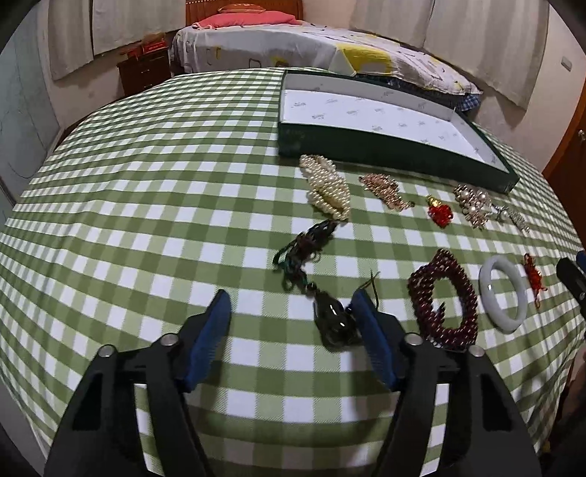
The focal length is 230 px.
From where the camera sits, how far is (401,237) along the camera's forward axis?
160 millimetres

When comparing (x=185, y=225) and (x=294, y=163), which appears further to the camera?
(x=294, y=163)

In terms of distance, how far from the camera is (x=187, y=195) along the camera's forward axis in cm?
17.0

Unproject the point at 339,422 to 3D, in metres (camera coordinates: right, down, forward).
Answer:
(0.023, 0.094, 0.088)

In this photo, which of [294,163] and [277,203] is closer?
[277,203]

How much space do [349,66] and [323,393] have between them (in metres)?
0.641

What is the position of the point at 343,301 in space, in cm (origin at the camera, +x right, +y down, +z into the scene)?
(2.9, 3.7, 12.9)

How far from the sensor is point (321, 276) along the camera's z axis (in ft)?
0.453

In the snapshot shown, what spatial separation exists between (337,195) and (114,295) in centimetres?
17.0

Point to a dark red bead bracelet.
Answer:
(418, 289)

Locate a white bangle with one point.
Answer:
(485,286)

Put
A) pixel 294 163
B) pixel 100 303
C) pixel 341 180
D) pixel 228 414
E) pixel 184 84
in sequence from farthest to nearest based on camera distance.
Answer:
pixel 184 84 → pixel 294 163 → pixel 341 180 → pixel 100 303 → pixel 228 414

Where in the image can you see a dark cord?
(303, 248)

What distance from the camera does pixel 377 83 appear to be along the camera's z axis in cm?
30.4

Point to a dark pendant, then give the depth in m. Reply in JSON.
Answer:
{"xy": [332, 320], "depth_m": 0.114}

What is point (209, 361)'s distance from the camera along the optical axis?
79 mm

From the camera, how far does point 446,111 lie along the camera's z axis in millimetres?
320

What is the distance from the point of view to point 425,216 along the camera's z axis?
176 millimetres

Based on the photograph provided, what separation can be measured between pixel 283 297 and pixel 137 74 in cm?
217.9

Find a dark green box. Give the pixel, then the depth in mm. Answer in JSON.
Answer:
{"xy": [387, 153], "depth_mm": 193}

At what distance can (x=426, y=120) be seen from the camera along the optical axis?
31.0 cm

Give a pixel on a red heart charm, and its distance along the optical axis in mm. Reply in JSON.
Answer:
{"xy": [440, 214], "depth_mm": 167}

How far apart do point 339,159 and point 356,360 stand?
0.556ft
